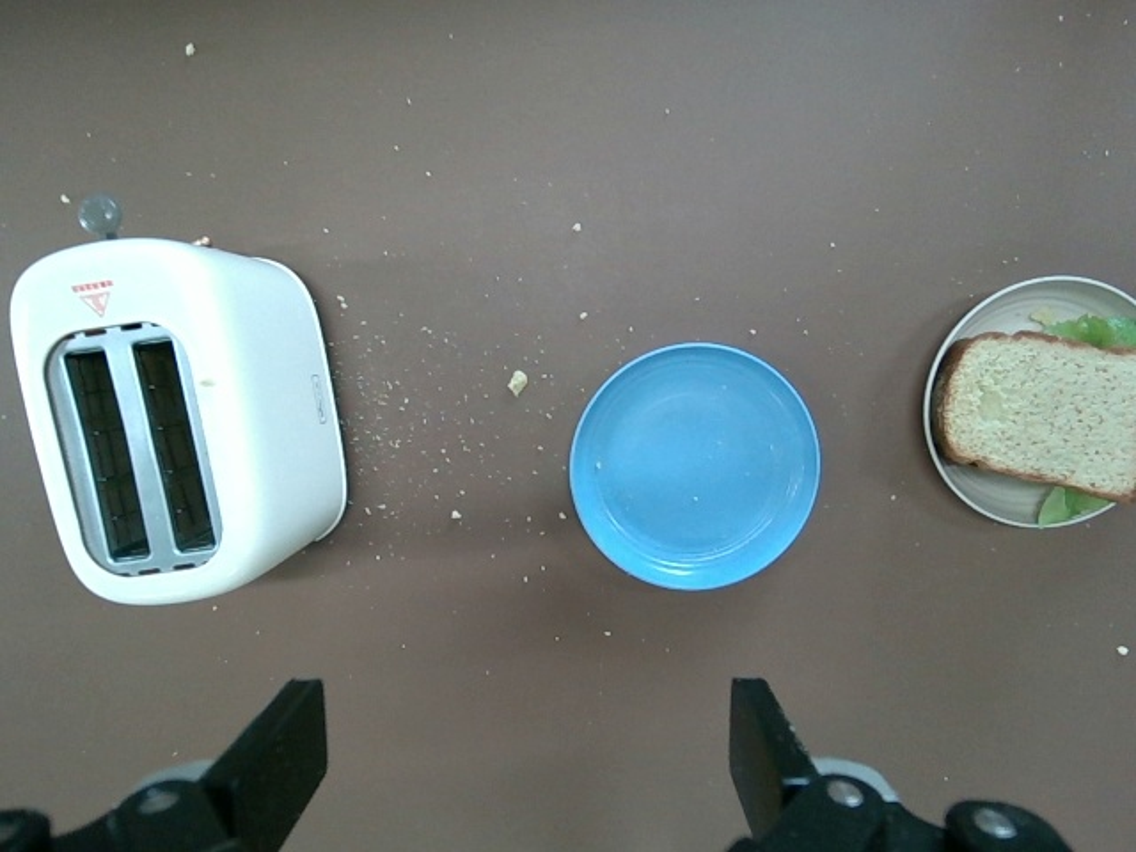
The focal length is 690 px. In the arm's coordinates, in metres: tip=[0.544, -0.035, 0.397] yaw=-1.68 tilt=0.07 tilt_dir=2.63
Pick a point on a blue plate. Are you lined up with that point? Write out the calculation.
Blue plate: at (696, 448)
Spot straight below the gripper: (574, 439)
Gap right in the picture: about 0.099 m
Gap up in the picture: about -0.011 m
Picture right, in the arm's axes = (cos(yaw), sin(yaw)) = (cos(-1.68), sin(-1.68)) = (-0.109, -0.994)
Picture up, in the arm's axes = (-sin(yaw), cos(yaw)) = (0.994, -0.109)
Move = gap right * picture right + gap up * picture up = 0.099 * (-0.109, -0.994) + (-0.011) * (0.994, -0.109) = (-0.022, -0.097) m
New position = tip + move = (0.544, -0.035) + (-0.022, -0.097) = (0.522, -0.132) m
Distance to move = sqrt((-0.022)^2 + (-0.097)^2) = 0.099 m
Lined up (within 0.02 m)? 0.099 >= 0.02, so no
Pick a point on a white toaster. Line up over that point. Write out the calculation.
White toaster: at (171, 359)
Spot straight below the gripper: (574, 439)
Gap right in the picture: about -0.245 m
Gap up in the picture: about 0.074 m
Picture right, in the arm's axes = (cos(yaw), sin(yaw)) = (cos(-1.68), sin(-1.68)) = (-0.109, -0.994)
Picture up, in the arm's axes = (-sin(yaw), cos(yaw)) = (0.994, -0.109)
Move = gap right * picture right + gap up * picture up = -0.245 * (-0.109, -0.994) + 0.074 * (0.994, -0.109) = (0.100, 0.235) m
New position = tip + move = (0.544, -0.035) + (0.100, 0.235) = (0.644, 0.200) m
Distance to move = sqrt(0.100^2 + 0.235^2) = 0.255 m
Lined up already (within 0.02 m)? 0.255 >= 0.02, so no
